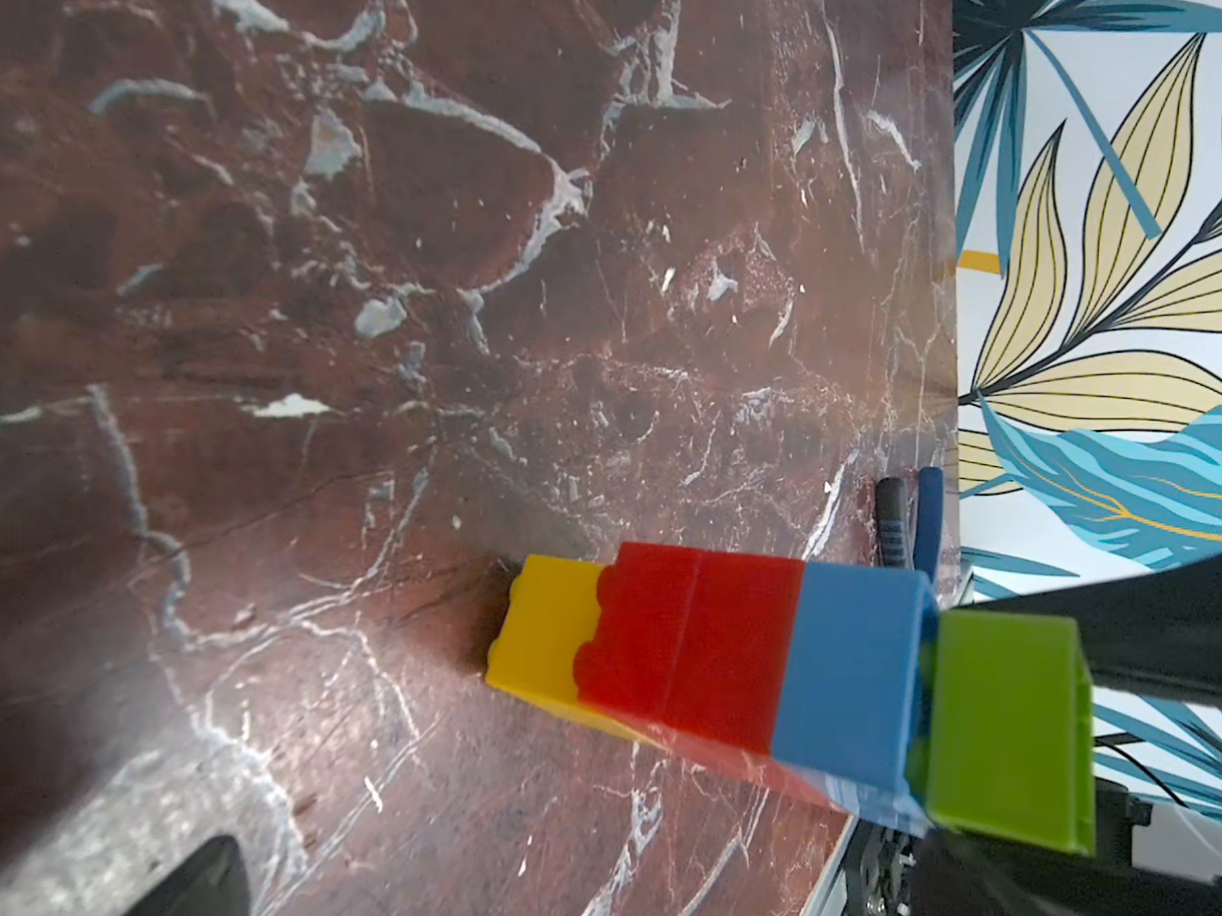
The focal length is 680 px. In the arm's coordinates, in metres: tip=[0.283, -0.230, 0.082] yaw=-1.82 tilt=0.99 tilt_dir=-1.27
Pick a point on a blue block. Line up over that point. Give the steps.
Blue block: at (851, 716)
Where the gripper would land: (317, 742)
Gap right in the image ≈ 0.032 m
Gap up in the image ≈ 0.015 m
Image right, in the arm's axes = (cos(yaw), sin(yaw)) = (cos(-1.82), sin(-1.82)) = (-0.247, -0.969)
Image up, in the arm's axes = (-sin(yaw), cos(yaw)) = (0.969, -0.247)
Move = gap right × image right + gap up × image up = 0.032 × (-0.247, -0.969) + 0.015 × (0.969, -0.247) = (0.007, -0.035) m
New position = tip + move = (0.283, -0.230) + (0.007, -0.035) = (0.290, -0.265) m
Distance to move = √(0.007² + (-0.035)²) = 0.036 m
Lined up before the move (within 0.02 m)? 0.036 ≥ 0.02, so no
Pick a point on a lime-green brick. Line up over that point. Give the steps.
Lime-green brick: at (1011, 724)
Where the gripper would land: (317, 742)
Gap right in the image ≈ 0.047 m
Gap up in the image ≈ 0.015 m
Image right, in the arm's axes = (cos(yaw), sin(yaw)) = (cos(-1.82), sin(-1.82)) = (-0.247, -0.969)
Image up, in the arm's axes = (-sin(yaw), cos(yaw)) = (0.969, -0.247)
Move = gap right × image right + gap up × image up = 0.047 × (-0.247, -0.969) + 0.015 × (0.969, -0.247) = (0.003, -0.049) m
New position = tip + move = (0.283, -0.230) + (0.003, -0.049) = (0.286, -0.279) m
Distance to move = √(0.003² + (-0.049)²) = 0.049 m
Lined up before the move (within 0.02 m)? 0.049 ≥ 0.02, so no
